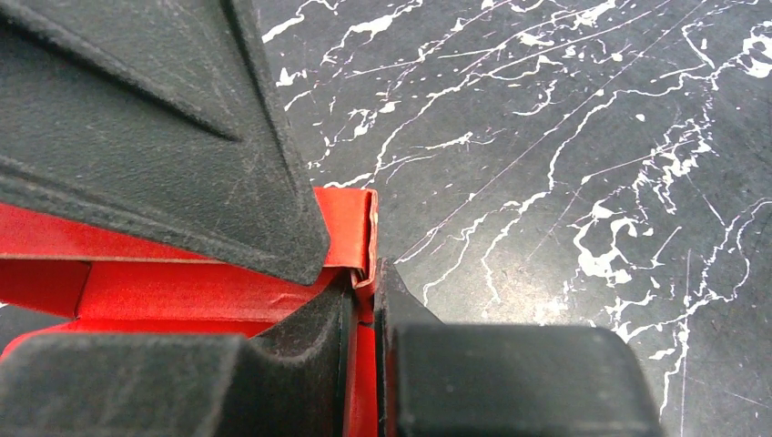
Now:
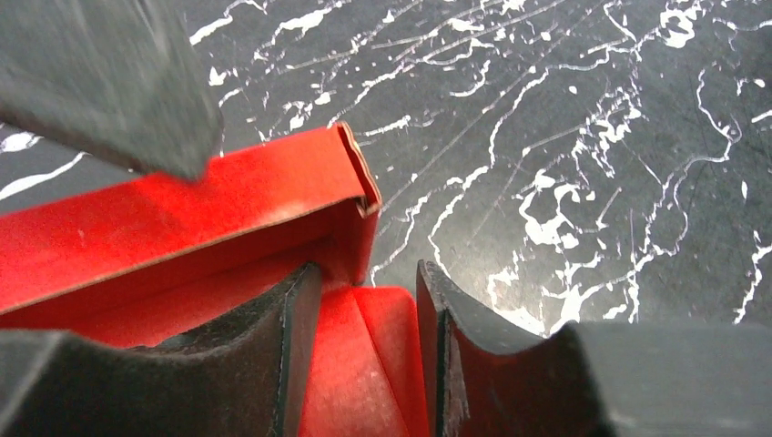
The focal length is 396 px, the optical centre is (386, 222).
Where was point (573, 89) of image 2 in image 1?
[641, 117]
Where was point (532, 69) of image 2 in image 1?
[599, 92]
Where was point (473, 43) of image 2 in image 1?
[541, 59]
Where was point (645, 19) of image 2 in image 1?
[727, 44]
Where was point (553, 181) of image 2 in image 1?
[611, 213]
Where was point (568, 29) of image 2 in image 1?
[641, 50]
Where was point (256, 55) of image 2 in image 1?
[325, 58]
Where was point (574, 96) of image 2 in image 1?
[642, 123]
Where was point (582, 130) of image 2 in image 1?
[645, 161]
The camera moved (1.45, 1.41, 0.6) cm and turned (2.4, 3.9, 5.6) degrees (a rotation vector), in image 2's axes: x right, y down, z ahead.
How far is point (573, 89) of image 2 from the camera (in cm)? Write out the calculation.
Same point in image 1: (641, 117)
Lens distortion: small
Without the rotation = (641, 117) rotated by (-2.4, -3.9, -5.6) degrees = (592, 116)
Shift in y = 116 - 89 = 27 px
Pixels from centre = 116 - 222 = -106 px
Depth = (focal length * move down - pixels from centre * move ahead) / shift = (396 * 1.41 - (-106) * 0.6) / 27 = (558.36 - (-63.6)) / 27 = 621.96 / 27 = 23.0 cm
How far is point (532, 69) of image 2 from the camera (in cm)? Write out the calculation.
Same point in image 1: (599, 92)
Lens distortion: small
Without the rotation = (599, 92) rotated by (-2.4, -3.9, -5.6) degrees = (551, 96)
Shift in y = 96 - 69 = 27 px
Pixels from centre = 96 - 222 = -126 px
Depth = (focal length * move down - pixels from centre * move ahead) / shift = (396 * 1.41 - (-126) * 0.6) / 27 = (558.36 - (-75.6)) / 27 = 633.96 / 27 = 23.5 cm
